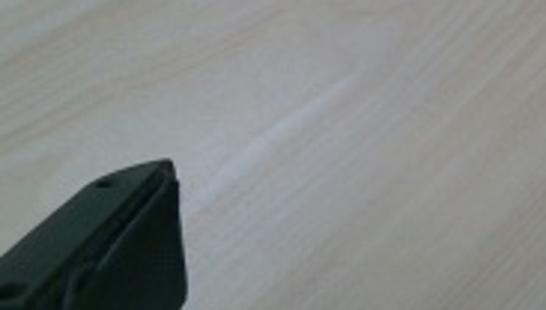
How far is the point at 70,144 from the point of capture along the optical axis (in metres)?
0.184

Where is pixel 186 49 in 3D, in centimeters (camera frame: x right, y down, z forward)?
(-2.4, -3.1, 19.7)

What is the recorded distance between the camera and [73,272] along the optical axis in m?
0.074

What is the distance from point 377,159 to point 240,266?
0.165 ft

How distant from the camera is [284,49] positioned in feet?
0.654

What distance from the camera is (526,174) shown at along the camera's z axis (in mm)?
191

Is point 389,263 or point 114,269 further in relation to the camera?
point 389,263

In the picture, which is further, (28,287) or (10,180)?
(10,180)

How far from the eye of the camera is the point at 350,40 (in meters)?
0.203

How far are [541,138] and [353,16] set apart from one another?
72mm

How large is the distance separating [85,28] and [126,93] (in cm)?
2.4

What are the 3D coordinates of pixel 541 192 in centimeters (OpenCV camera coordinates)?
(8.3, 1.2, 19.0)

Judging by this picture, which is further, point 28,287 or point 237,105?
point 237,105

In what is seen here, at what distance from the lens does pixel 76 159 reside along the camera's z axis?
0.182 m

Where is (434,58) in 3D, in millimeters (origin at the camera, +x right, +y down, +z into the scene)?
(52, -31, 203)

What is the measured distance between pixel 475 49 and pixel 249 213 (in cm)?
9.2

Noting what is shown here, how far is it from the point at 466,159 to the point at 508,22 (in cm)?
5.4

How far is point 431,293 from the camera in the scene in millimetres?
177

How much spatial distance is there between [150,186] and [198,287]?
85 millimetres

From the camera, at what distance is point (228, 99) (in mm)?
192

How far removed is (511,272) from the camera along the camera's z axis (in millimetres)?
180
